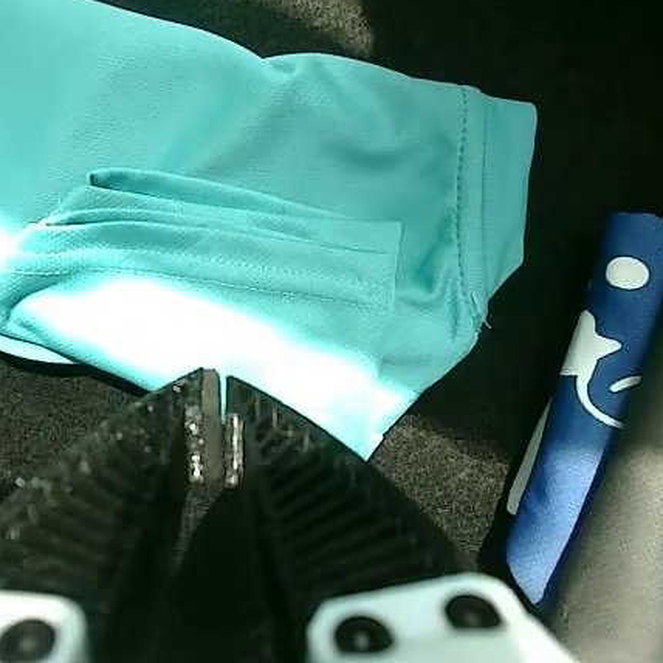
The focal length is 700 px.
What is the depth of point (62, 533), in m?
0.091
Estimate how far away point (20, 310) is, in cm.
22.8
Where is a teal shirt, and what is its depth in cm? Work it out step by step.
Pixel: (24, 168)
Edges: (83, 359), (150, 19)
Size in pixels = sqrt((150 - 83)^2 + (359 - 19)^2) = 347 px
Actual size: about 11.3 cm
Distance from the camera = focal length * actual size / size in pixels = 700 * 11.3 / 347 = 22.8 cm
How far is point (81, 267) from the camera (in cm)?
22.6
